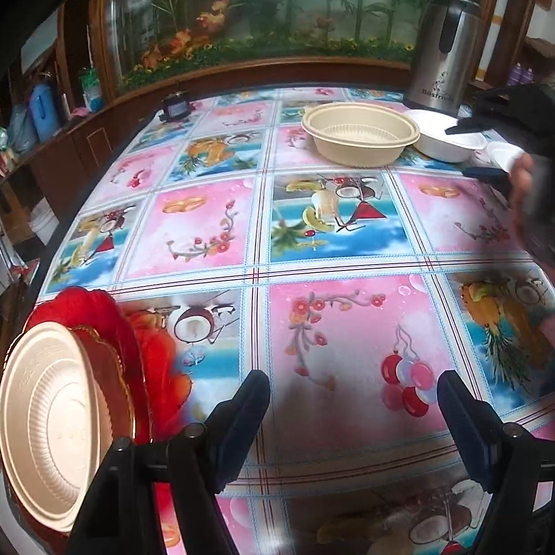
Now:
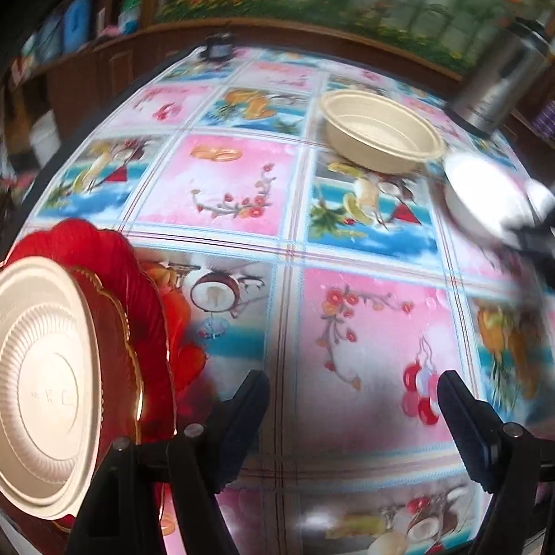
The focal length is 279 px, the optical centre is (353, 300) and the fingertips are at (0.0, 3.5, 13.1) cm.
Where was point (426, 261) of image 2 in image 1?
[394, 251]
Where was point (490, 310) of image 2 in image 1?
[476, 283]
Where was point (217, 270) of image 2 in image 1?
[194, 306]
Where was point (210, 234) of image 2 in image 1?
[185, 276]
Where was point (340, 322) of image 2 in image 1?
[308, 329]
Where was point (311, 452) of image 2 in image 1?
[294, 457]
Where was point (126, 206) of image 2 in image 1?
[116, 268]
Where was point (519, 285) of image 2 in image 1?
[509, 249]
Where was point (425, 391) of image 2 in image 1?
[408, 381]
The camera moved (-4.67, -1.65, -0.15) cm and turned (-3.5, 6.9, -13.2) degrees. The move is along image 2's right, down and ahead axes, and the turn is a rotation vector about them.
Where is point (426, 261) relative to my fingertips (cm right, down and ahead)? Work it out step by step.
Match in image 1: (394, 251)
Lens distortion: small
Without the rotation = (394, 251) rotated by (3.5, -6.9, 13.2) degrees = (373, 241)
Parallax in x = 373 - 426 = -53 px
Pixels from centre = 373 - 353 = 20 px
Depth = (focal length * move right - pixels from centre * move ahead) / parallax = (279 * (-4.67) - 20 * (-0.15)) / (-53) = (-1302.93 - (-3)) / (-53) = -1299.93 / (-53) = 24.5 cm
Right of the camera ≈ 6.6 cm
Down from the camera ≈ -3.5 cm
Offset = (right, down, depth) - fingertips = (6.6, -3.5, 24.5) - (0.0, 3.5, 13.1) = (6.6, -7.0, 11.4) cm
Would closing now pinch that exact spot? no
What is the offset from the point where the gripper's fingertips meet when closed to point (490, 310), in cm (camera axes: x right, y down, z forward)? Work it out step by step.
Match in image 1: (476, 283)
Lens distortion: too large to triangulate
Depth by eye ≈ 24.0 cm
Right of the camera ≈ 12.9 cm
Down from the camera ≈ 1.0 cm
Offset = (right, down, depth) - fingertips = (12.9, 1.0, 24.0) - (0.0, 3.5, 13.1) = (12.9, -2.5, 10.9) cm
Would closing now pinch that exact spot? no
